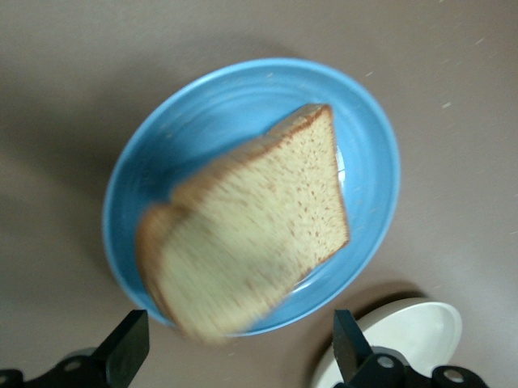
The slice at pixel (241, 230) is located 1.8in from the end effector's fingertips.
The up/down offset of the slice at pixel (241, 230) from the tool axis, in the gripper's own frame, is 1.7in up.
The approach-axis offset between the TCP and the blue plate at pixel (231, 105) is 1.2in.
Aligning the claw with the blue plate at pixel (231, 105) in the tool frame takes 0.3in left and 4.5in up.
